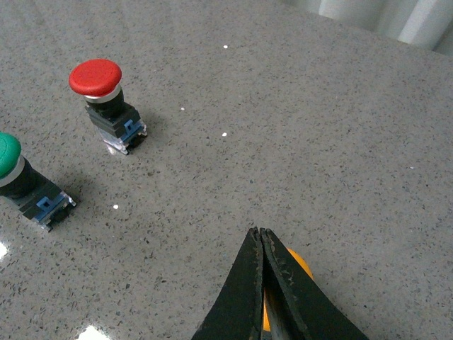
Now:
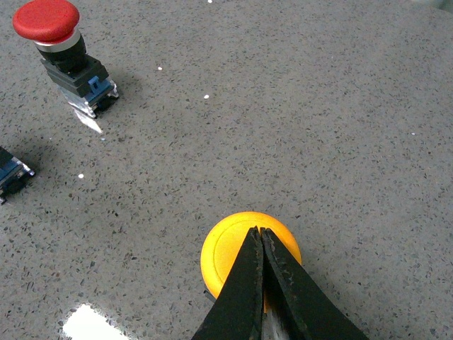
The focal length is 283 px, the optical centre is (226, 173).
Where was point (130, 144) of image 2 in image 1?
[158, 178]
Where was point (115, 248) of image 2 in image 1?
[146, 272]
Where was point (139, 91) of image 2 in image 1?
[165, 129]
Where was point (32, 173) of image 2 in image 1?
[74, 204]
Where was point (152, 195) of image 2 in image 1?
[178, 224]
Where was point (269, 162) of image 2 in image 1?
[281, 194]
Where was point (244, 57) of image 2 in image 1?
[257, 98]
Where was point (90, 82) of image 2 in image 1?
[125, 125]
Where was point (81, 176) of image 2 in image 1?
[115, 206]
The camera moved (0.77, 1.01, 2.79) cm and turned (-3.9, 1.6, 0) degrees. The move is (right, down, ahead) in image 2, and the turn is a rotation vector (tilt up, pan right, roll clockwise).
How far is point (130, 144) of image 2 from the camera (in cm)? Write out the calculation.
Match in image 1: (158, 178)
Lens distortion: small
Without the rotation = (158, 178) rotated by (3.9, -1.6, 0) degrees = (149, 159)
Shift in x = 149 - 130 = 19 px
Pixels from centre = 149 - 226 = -77 px
Depth = (focal length · move right - pixels from centre · move ahead) / shift = (283 · 0.77 - (-77) · 2.79) / 19 = (217.91 - (-214.83)) / 19 = 432.74 / 19 = 22.8 cm
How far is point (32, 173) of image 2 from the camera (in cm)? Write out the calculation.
Match in image 1: (74, 204)
Lens distortion: small
Without the rotation = (74, 204) rotated by (3.9, -1.6, 0) degrees = (64, 185)
Shift in x = 64 - 32 = 32 px
Pixels from centre = 64 - 226 = -162 px
Depth = (focal length · move right - pixels from centre · move ahead) / shift = (283 · 0.77 - (-162) · 2.79) / 32 = (217.91 - (-451.98)) / 32 = 669.89 / 32 = 20.9 cm
